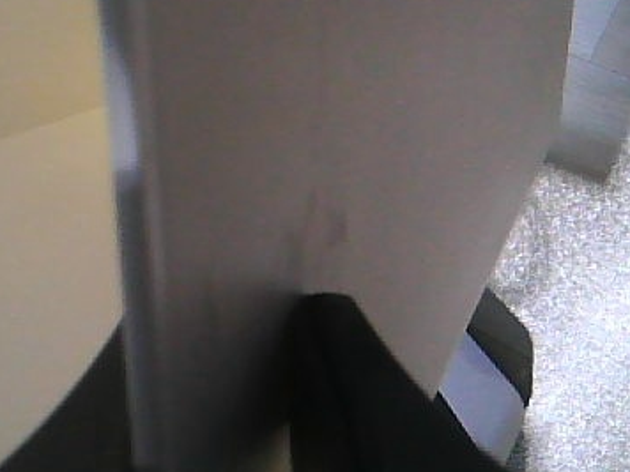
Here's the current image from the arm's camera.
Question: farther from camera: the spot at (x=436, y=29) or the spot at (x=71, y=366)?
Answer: The spot at (x=71, y=366) is deeper.

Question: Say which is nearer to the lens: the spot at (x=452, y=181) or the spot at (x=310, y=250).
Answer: The spot at (x=310, y=250) is nearer the lens.

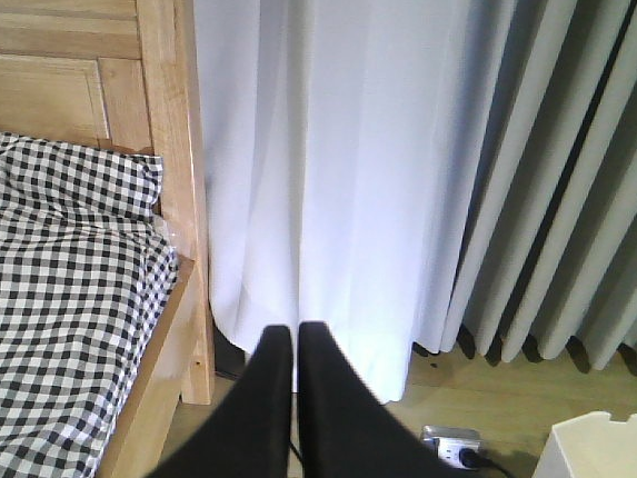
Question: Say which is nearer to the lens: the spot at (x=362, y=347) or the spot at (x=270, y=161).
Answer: The spot at (x=270, y=161) is nearer the lens.

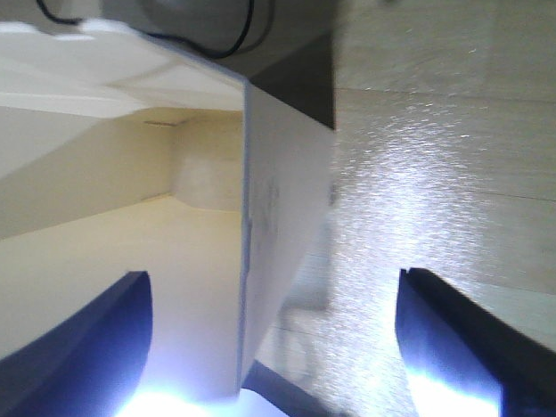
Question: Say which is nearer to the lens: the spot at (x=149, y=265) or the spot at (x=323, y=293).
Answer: The spot at (x=149, y=265) is nearer the lens.

